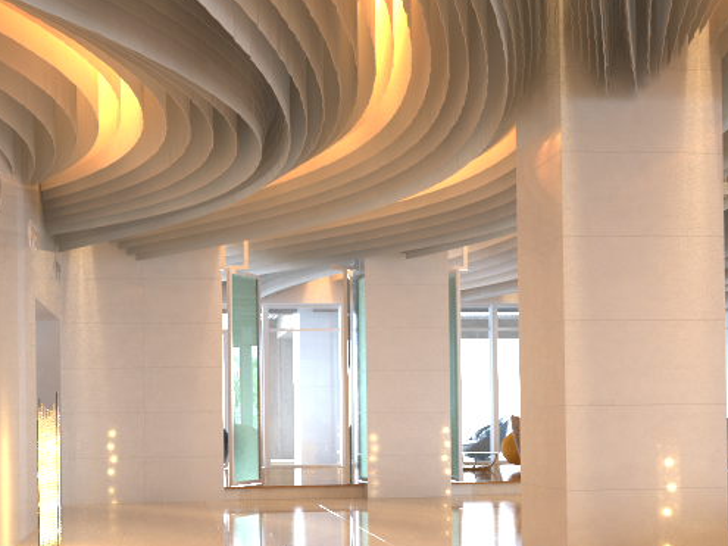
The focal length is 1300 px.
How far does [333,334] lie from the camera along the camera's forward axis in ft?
87.9

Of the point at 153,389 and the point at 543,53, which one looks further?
the point at 153,389

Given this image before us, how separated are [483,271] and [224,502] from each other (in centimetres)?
683

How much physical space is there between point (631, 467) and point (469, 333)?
17.6 m

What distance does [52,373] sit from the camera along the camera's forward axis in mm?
18074

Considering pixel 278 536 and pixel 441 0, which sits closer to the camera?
pixel 441 0

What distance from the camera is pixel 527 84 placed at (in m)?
10.4

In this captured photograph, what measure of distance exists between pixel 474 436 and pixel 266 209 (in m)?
12.0

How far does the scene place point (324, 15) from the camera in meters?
9.04

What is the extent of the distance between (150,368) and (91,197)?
435 centimetres

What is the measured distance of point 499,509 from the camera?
639 inches

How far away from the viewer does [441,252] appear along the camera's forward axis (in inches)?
764

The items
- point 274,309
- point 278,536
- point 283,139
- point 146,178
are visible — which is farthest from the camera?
point 274,309

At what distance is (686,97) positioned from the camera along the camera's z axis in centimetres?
996

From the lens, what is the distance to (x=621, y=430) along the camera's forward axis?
9.61 metres

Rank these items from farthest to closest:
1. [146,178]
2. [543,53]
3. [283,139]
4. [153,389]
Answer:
[153,389] > [146,178] > [283,139] > [543,53]

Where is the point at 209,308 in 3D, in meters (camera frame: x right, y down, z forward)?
(-2.26, 0.52, 19.09)

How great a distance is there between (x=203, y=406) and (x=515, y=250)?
18.2ft

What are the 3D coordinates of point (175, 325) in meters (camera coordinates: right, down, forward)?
(-2.74, 0.77, 18.99)

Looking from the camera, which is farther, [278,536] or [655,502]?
[278,536]

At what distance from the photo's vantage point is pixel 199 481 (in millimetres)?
18793

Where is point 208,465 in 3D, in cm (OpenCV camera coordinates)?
(-228, 281, 1883)

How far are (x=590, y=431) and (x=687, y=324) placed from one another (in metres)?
1.10
